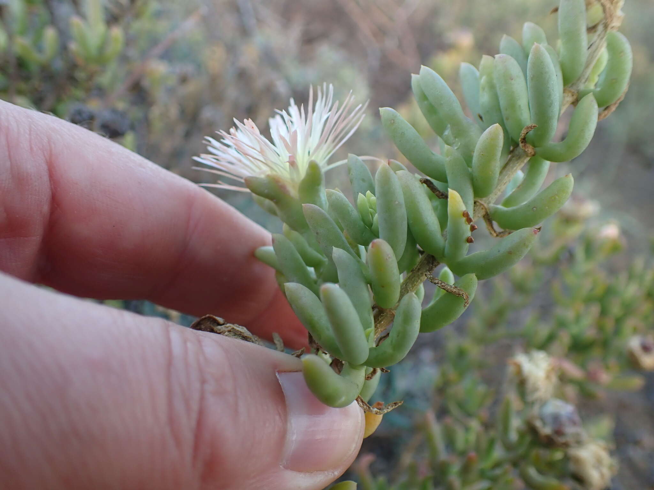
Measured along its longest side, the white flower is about 2.9 cm.
